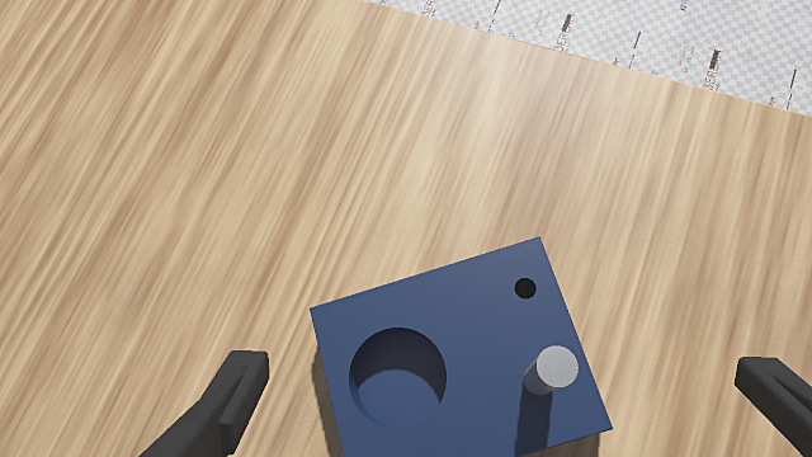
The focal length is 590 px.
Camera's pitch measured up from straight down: 19 deg
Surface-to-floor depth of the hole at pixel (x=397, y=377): 0.015 meters
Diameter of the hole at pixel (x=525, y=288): 0.008 meters
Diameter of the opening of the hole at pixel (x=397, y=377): 0.037 meters
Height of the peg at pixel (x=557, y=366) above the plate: 0.058 meters
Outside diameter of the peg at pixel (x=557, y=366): 0.011 meters
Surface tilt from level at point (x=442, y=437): 0 deg
